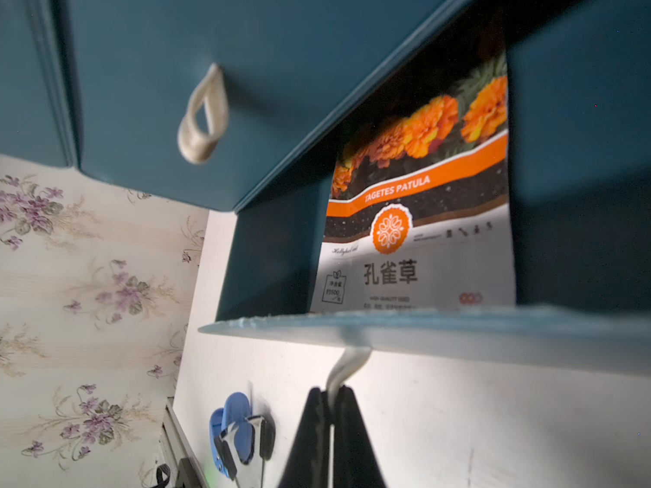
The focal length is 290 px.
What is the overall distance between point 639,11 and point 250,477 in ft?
0.994

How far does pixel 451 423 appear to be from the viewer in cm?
12.2

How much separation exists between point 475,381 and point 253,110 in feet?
0.408

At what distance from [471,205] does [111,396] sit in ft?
2.222

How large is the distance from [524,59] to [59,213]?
69.3 centimetres

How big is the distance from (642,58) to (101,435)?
752 millimetres

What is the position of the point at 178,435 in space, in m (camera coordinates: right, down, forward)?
(-0.228, 0.276, 0.455)

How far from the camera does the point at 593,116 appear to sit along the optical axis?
77 millimetres

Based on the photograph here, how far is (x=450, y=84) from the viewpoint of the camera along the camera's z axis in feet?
0.378

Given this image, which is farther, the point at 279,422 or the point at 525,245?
the point at 279,422

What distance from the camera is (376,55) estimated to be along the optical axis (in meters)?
0.073

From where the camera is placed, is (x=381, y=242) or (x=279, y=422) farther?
(x=279, y=422)

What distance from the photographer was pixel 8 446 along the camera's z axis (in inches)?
18.06

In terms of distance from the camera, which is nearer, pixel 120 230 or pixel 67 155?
pixel 67 155

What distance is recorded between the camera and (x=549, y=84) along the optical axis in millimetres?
88

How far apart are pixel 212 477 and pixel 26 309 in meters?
0.437

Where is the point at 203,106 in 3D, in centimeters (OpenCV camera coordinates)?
(-3.4, -3.5, 7.9)

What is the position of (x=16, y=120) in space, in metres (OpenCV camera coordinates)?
(-0.105, -0.039, 0.096)

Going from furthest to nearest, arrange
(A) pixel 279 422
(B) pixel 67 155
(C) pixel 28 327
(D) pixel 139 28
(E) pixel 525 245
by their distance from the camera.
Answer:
1. (C) pixel 28 327
2. (A) pixel 279 422
3. (B) pixel 67 155
4. (E) pixel 525 245
5. (D) pixel 139 28

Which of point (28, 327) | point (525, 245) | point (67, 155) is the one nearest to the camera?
point (525, 245)

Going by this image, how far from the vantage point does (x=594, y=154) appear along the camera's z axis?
77 millimetres

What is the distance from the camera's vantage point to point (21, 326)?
0.479 metres

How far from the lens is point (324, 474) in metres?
0.069
